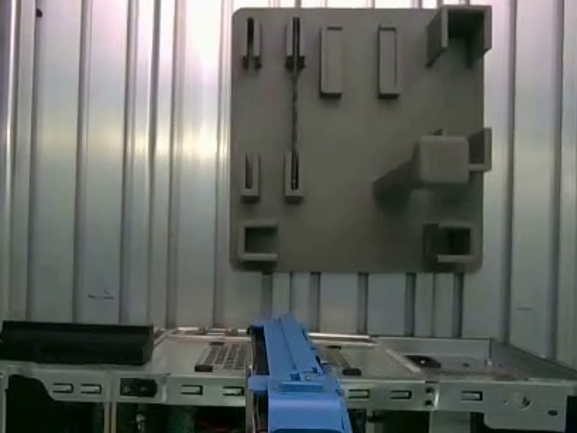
For pixel [333, 432] and the table at pixel [123, 116], which is farther from the camera? table at pixel [123, 116]
Order the disk at pixel [298, 413] and the tray at pixel [361, 144] by distance to the camera: which is closest? disk
What's the distance to pixel [188, 429] from the camera position? [centimeters] Round it. Digits only. 44
Tell me the distance from the viewpoint to pixel [364, 281]. [centimeters] Round it. Digits only. 47
Tell me the distance from the camera to pixel [281, 289]. [centimeters] Round it. Digits only. 47
